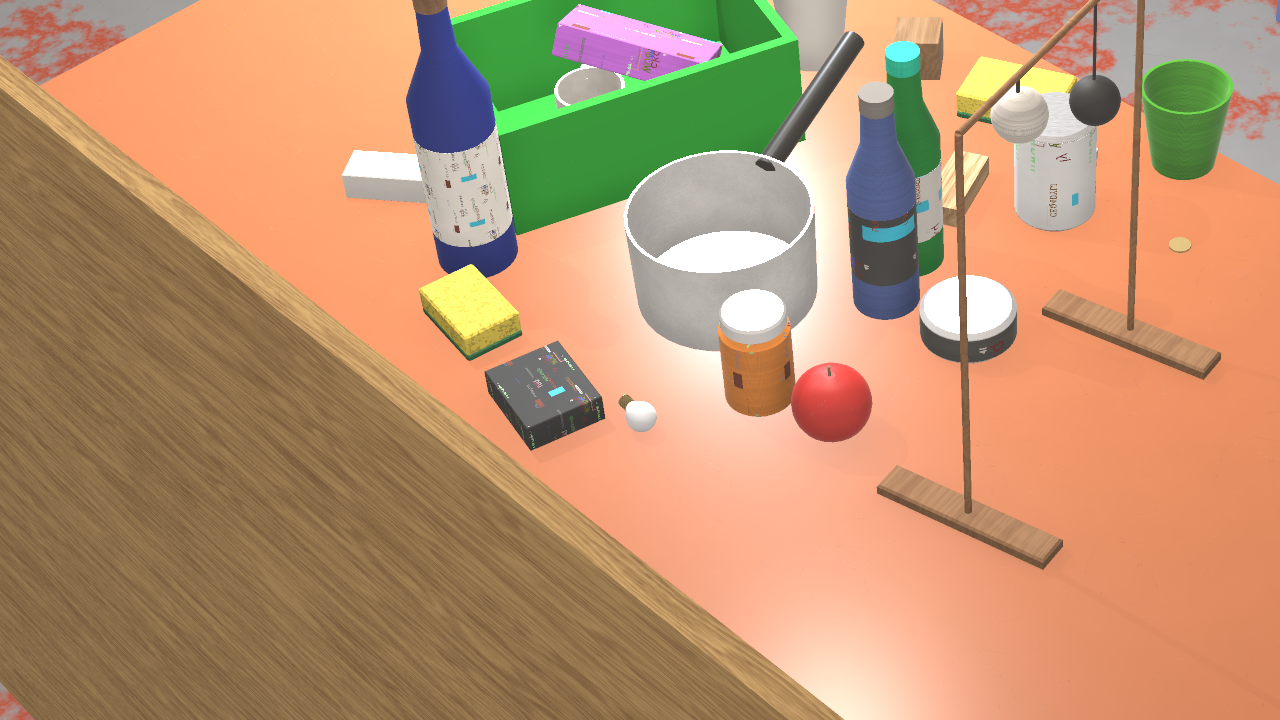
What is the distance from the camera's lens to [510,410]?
2.243 metres

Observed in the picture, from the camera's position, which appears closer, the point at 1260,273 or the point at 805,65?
the point at 1260,273

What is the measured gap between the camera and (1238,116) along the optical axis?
11.395ft

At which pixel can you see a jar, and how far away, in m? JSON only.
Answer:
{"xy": [756, 353], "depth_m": 2.178}

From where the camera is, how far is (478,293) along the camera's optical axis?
235.1 cm

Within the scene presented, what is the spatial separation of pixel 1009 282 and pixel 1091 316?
0.094 meters

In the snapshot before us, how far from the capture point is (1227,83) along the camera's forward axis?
7.793ft

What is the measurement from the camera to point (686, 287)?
7.404 ft

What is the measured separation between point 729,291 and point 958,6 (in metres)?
1.584

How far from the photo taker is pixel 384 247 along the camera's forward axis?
245.9 cm

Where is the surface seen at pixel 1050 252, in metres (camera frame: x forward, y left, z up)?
(2.355, -0.374, 0.098)

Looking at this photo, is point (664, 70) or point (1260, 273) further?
point (664, 70)

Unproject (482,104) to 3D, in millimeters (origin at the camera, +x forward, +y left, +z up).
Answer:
(2296, 140, 227)

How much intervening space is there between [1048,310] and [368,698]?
0.754 meters

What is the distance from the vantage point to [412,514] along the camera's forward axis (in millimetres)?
1590

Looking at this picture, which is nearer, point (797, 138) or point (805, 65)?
point (797, 138)

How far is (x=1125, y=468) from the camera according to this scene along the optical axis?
214.6cm

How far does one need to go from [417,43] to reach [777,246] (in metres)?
0.523
